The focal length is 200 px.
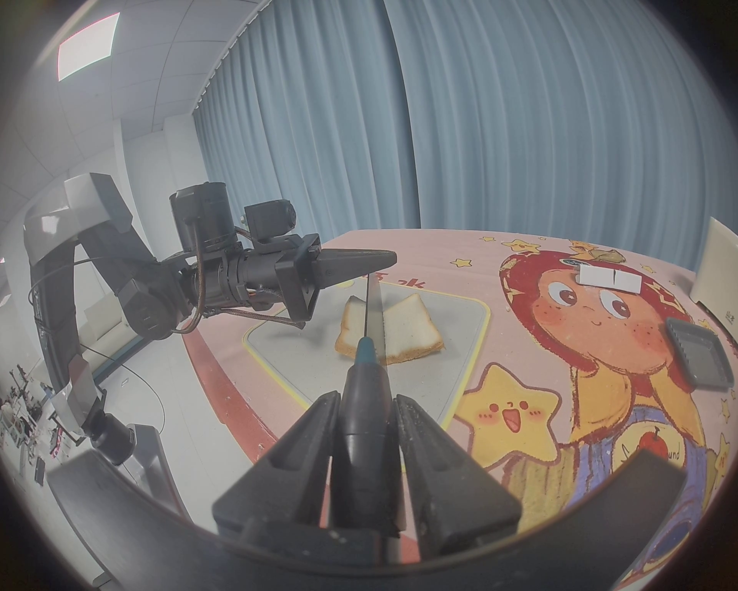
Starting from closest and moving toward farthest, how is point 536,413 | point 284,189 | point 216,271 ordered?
point 536,413 → point 216,271 → point 284,189

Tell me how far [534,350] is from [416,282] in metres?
0.18

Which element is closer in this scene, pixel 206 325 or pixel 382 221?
pixel 206 325

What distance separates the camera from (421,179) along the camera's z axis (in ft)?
2.85

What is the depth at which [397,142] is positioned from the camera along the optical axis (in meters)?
0.83

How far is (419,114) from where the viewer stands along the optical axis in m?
0.71

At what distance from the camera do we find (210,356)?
0.704 ft

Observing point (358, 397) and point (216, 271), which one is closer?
point (358, 397)

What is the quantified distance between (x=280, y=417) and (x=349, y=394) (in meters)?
0.10

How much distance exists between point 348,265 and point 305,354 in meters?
0.10

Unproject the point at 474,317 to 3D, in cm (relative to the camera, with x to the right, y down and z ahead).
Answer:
(11.3, 2.3, 19.9)

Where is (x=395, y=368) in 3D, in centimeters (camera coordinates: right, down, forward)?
(2.2, 6.2, 16.3)

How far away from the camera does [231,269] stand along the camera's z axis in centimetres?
15.5

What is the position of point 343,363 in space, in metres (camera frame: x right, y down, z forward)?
(-0.024, 0.062, 0.178)

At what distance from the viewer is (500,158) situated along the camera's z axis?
0.67m

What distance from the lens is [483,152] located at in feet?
2.34

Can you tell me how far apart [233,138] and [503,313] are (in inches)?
101.39

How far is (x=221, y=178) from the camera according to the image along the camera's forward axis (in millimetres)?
1940

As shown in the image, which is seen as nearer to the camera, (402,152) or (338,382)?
(338,382)

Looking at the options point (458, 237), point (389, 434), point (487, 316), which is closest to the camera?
point (389, 434)

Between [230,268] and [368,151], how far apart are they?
43.39 inches

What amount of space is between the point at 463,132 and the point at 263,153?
1.57 m

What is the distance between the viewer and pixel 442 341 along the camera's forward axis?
6.46 inches
